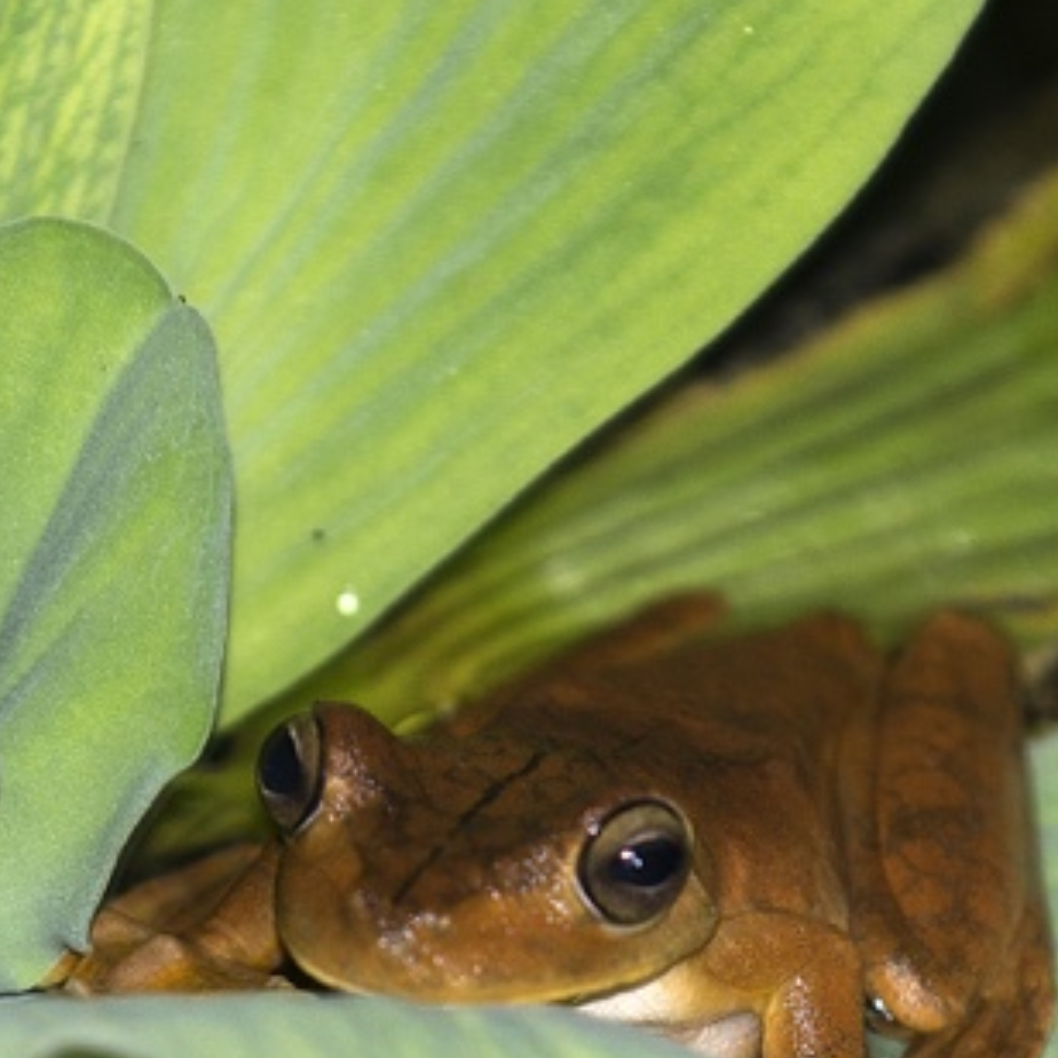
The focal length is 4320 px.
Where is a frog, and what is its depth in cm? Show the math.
Position in the image: (668, 887)
Edge pixels: (111, 901), (1045, 915)
Apparent span = √((1045 − 111)² + (915 − 901)²) = 934 px
Physical span ≈ 4.4 cm
Depth = focal length × physical span ÷ apparent span = 4320 × 4.4 ÷ 934 = 20.4 cm
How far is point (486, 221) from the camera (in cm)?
19.6
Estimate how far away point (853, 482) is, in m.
0.222
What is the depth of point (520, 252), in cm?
19.6
